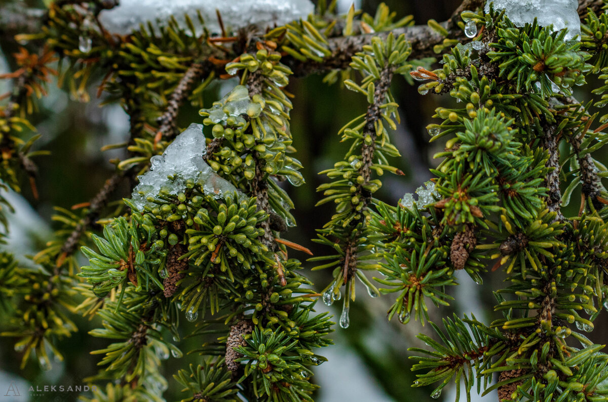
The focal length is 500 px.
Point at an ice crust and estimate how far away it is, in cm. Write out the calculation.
Position in the image: (180, 170)
Edges: (131, 194), (203, 160)
Span in the image = √((203 − 131)² + (194 − 160)²) = 80 px
Real span ≈ 3.2 cm
Depth = focal length × real span / span in the image = 500 × 3.2 / 80 = 20.0 cm
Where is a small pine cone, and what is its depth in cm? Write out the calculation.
Position in the image: (174, 269)
Edges: (168, 297), (179, 243)
Span in the image = √((179 − 168)² + (297 − 243)²) = 55 px
Real span ≈ 2.1 cm
Depth = focal length × real span / span in the image = 500 × 2.1 / 55 = 19.1 cm
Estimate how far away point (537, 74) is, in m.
0.177
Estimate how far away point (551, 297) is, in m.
0.177
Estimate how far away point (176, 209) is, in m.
0.188
